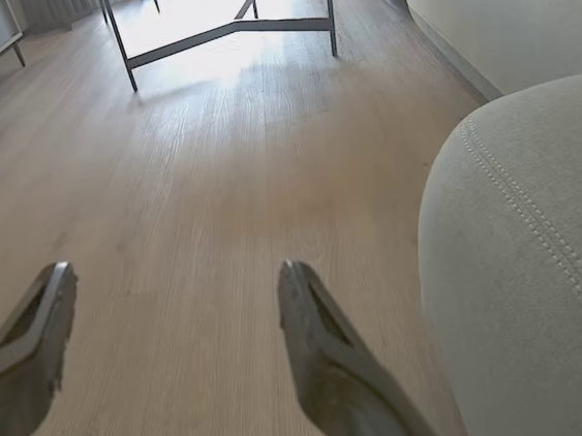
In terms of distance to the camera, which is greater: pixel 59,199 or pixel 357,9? pixel 357,9
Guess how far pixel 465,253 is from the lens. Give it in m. 0.45
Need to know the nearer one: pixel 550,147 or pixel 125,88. pixel 550,147
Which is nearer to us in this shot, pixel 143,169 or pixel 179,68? pixel 143,169
